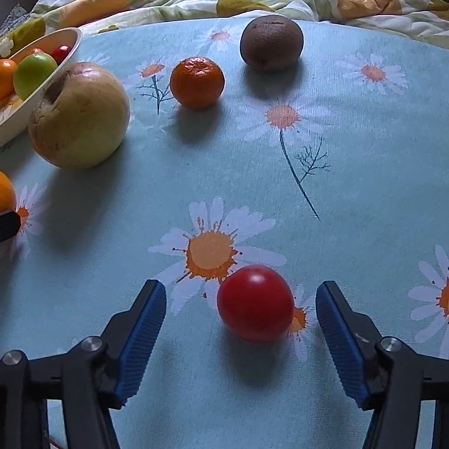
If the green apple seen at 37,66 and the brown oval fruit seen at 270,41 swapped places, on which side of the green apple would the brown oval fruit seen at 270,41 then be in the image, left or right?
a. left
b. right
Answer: a
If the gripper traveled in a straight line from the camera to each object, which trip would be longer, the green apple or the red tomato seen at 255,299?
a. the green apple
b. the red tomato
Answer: a
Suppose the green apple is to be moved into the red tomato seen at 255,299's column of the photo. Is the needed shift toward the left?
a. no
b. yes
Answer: a
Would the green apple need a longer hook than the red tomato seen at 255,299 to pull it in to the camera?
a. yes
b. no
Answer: a
